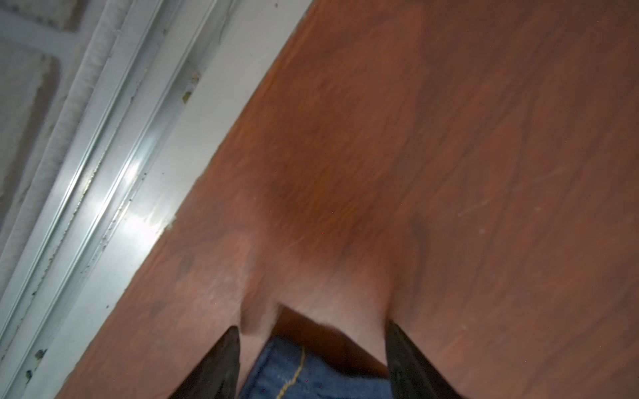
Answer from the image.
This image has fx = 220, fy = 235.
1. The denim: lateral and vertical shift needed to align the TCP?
Right: 0.003 m, down: 0.023 m
